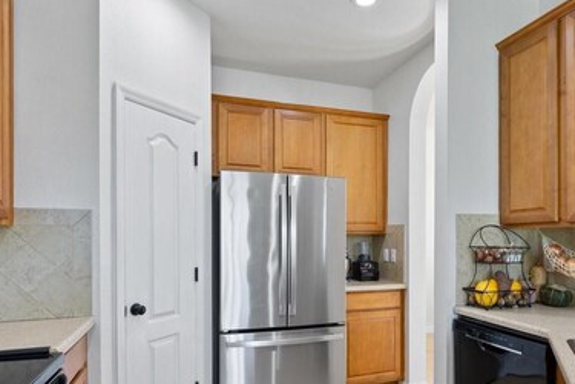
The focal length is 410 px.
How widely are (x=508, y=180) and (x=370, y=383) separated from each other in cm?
197

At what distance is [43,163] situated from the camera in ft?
6.81

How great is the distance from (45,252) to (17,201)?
263mm

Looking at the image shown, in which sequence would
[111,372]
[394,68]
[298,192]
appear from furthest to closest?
[394,68], [298,192], [111,372]

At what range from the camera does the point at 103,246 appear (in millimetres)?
2058

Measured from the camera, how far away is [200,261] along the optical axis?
8.60 feet

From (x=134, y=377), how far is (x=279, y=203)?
137cm

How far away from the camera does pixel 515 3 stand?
2507 mm

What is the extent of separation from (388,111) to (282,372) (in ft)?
8.23

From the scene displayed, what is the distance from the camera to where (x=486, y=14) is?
244cm

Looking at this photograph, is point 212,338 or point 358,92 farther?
point 358,92

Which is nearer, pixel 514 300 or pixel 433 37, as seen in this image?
pixel 514 300

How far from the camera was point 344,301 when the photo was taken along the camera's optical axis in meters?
2.94

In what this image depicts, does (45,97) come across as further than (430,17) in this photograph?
No

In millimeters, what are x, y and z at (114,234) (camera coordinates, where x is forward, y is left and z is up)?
(2114, 858, -225)

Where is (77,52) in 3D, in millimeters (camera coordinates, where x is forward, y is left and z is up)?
(2160, 997, 648)

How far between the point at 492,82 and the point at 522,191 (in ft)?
2.23

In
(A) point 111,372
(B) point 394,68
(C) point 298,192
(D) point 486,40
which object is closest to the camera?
(A) point 111,372

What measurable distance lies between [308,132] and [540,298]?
2254 millimetres

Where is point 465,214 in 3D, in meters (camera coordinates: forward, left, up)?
(2.26, -1.02, -0.13)

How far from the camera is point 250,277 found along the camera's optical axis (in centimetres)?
272

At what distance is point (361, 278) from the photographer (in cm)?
367

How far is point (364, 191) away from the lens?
372 centimetres
